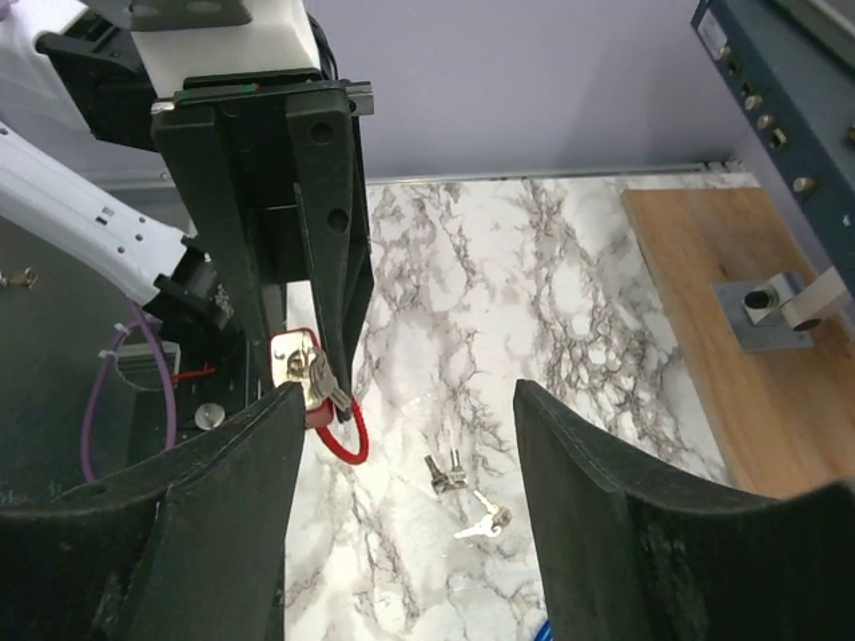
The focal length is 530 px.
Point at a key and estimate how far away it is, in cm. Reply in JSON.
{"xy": [325, 383], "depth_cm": 19.4}
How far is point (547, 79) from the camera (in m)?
0.691
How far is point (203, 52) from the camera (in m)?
0.180
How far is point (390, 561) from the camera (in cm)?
48.9
